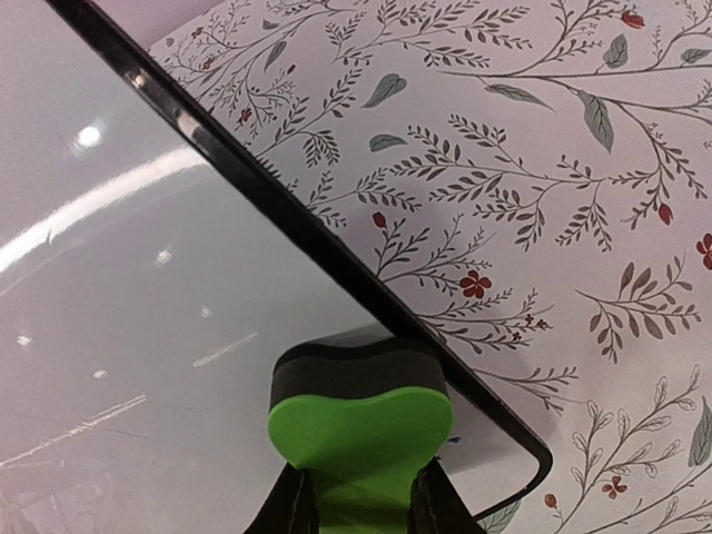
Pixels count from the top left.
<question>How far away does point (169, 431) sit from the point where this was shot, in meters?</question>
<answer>about 0.096 m</answer>
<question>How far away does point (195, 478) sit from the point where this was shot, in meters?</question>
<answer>about 0.106 m</answer>
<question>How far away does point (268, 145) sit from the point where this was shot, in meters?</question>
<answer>about 0.255 m</answer>
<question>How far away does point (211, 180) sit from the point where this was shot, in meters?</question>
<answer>about 0.066 m</answer>
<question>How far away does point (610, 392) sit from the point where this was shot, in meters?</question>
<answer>about 0.143 m</answer>
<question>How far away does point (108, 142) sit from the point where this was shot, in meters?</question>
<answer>about 0.061 m</answer>
